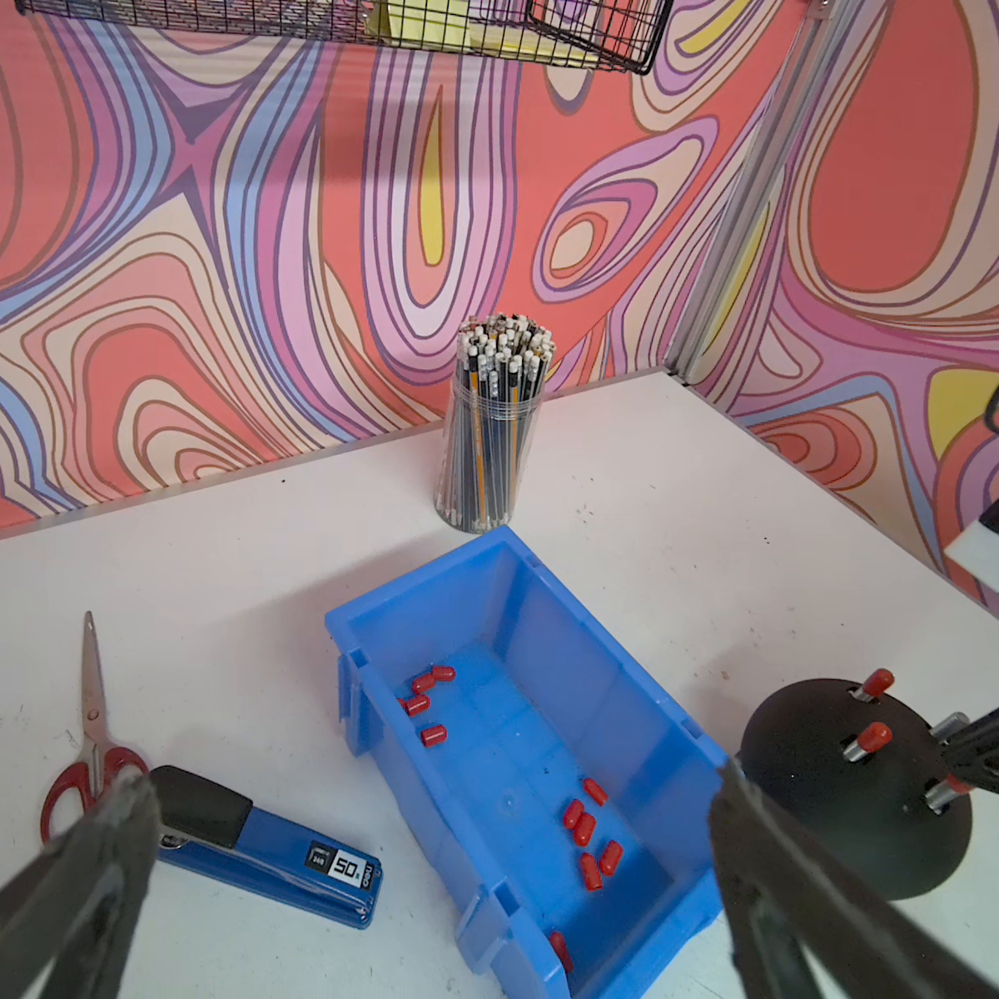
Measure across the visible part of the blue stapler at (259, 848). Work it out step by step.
Real span: about 4.9 cm
Edge pixels: (246, 889), (272, 813)
Apparent span = sqrt((272 - 246)^2 + (889 - 813)^2) = 80 px
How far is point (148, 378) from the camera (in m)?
0.525
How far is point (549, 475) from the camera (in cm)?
64.2
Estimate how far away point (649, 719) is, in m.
0.337
